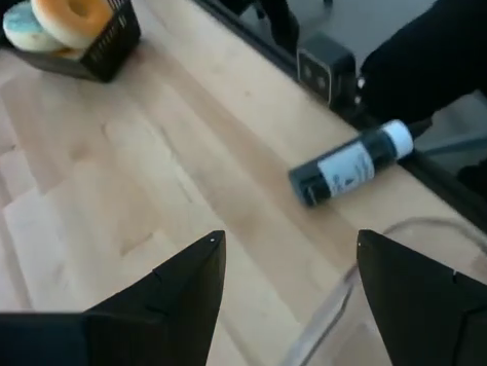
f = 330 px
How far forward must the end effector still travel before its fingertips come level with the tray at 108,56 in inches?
12.2 inches.
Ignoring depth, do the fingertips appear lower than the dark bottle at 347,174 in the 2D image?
Yes.
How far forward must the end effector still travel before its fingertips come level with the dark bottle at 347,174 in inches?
5.3 inches.
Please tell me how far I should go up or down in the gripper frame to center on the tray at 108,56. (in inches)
Up 2.5 inches.
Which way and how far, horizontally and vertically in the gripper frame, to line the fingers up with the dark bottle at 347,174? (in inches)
Right 2.0 inches, then down 0.8 inches.
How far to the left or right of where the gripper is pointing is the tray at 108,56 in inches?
Left 7.4 inches.
